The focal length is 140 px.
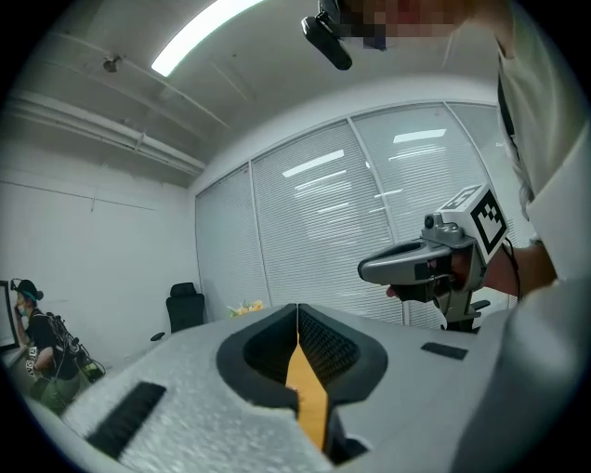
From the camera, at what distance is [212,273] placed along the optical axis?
1.583m

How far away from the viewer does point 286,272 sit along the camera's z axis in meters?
1.198

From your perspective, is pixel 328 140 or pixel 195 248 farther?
pixel 195 248

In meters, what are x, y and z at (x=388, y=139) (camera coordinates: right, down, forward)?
(0.802, -0.835, 0.934)

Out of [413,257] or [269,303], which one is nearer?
[413,257]

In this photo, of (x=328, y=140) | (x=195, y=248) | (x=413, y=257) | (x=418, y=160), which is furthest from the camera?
(x=195, y=248)

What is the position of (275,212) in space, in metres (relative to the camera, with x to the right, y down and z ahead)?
(-0.186, -0.225, 1.286)

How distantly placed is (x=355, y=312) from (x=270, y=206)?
117.4 cm

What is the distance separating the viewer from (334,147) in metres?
1.117

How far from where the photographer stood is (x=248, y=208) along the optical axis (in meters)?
1.412

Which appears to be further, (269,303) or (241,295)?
(241,295)

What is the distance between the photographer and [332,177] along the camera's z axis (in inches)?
43.63

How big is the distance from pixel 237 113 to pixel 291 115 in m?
1.106

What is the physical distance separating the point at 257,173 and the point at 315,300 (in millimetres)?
1376

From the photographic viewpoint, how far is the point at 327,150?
114.1 centimetres

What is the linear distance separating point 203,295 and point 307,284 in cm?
144.1

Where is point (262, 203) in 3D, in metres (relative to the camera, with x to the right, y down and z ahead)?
(-0.326, -0.323, 1.349)

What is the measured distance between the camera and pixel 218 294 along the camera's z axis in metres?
1.524

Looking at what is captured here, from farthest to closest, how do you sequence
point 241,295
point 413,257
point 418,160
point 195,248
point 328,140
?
point 195,248, point 241,295, point 328,140, point 418,160, point 413,257

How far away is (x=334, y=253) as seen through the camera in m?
1.064

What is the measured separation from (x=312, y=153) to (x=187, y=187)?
2119 millimetres

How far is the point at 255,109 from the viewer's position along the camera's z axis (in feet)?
5.136

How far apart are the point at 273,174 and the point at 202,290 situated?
1.781 meters
